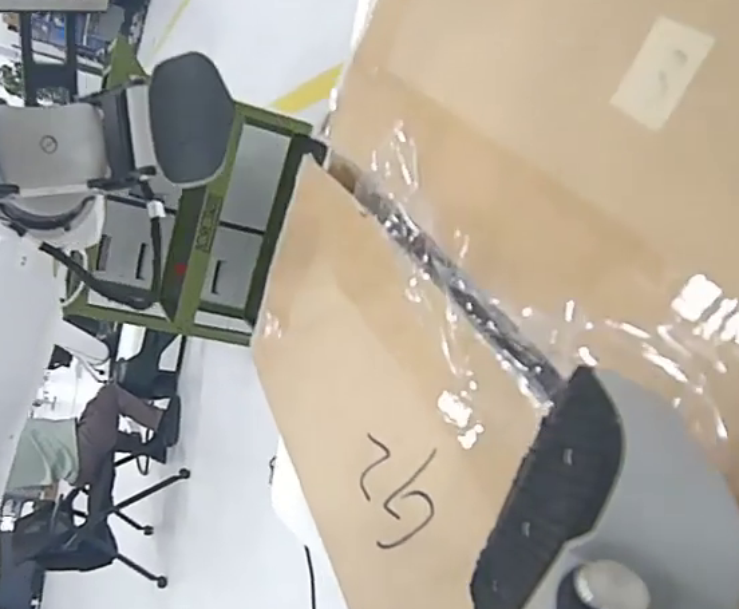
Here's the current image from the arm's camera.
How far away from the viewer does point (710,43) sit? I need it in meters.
~0.148 m.

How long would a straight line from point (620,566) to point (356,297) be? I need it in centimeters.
~19.1 cm.

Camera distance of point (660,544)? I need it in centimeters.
~8.3 cm.

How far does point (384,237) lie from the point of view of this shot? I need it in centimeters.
~25.0 cm.

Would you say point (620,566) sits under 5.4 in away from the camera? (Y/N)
Y.

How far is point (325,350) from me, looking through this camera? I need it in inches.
~10.9 in.

